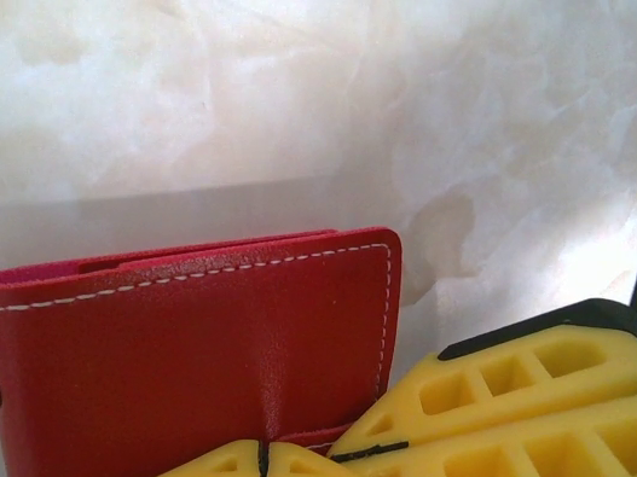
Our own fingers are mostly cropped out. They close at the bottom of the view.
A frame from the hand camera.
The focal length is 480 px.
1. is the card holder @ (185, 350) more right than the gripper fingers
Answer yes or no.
No.
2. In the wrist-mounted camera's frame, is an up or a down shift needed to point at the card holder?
Up.
